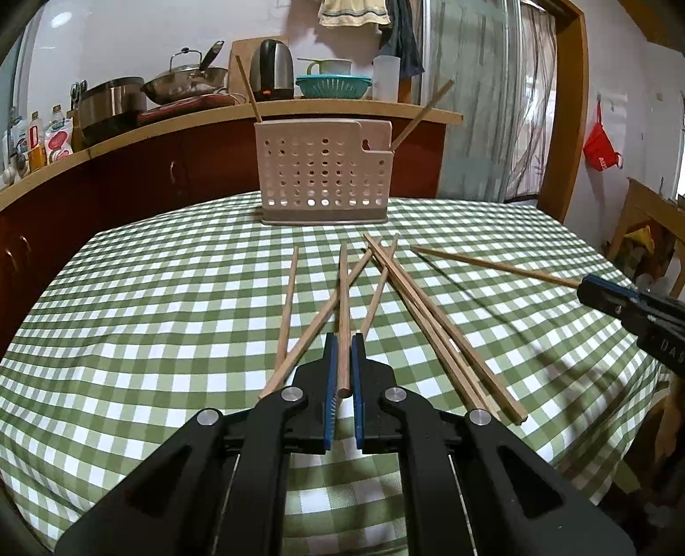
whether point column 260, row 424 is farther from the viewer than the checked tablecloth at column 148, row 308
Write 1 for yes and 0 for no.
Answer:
0
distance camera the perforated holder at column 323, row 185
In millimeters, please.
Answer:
About 342 millimeters
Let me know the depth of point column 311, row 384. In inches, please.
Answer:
About 3.4 inches
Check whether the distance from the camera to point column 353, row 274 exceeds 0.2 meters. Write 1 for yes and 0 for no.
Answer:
1
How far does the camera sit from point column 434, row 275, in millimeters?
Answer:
About 279 millimeters
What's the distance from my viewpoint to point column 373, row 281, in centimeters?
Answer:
About 26.9 centimeters
